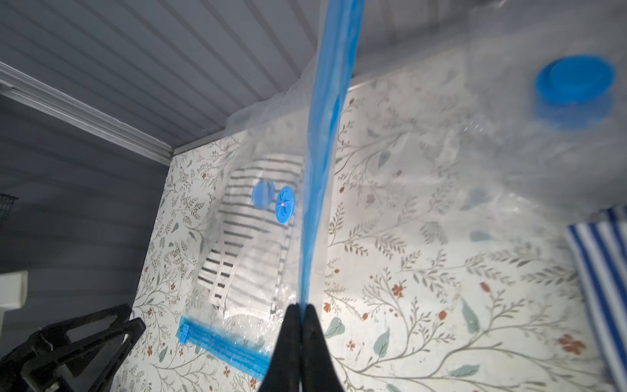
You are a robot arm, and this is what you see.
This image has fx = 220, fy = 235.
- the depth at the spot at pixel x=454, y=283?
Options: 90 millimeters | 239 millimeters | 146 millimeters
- 239 millimeters
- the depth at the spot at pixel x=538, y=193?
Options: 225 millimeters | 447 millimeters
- 225 millimeters
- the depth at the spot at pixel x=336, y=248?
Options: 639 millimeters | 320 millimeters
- 320 millimeters
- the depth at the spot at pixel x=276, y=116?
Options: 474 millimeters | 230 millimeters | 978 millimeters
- 474 millimeters
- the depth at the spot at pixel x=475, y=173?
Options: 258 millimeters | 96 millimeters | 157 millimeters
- 258 millimeters
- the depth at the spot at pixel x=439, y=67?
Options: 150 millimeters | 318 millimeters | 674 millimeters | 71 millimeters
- 318 millimeters
